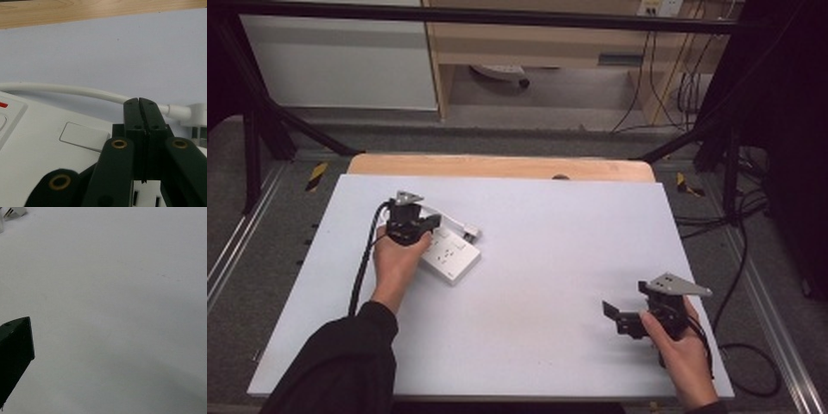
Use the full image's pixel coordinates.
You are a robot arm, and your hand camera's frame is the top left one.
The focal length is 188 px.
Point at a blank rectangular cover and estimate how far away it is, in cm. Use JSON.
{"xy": [82, 136], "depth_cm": 11.7}
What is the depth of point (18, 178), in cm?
10.0
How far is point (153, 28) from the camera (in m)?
0.25
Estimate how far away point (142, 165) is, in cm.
8.0
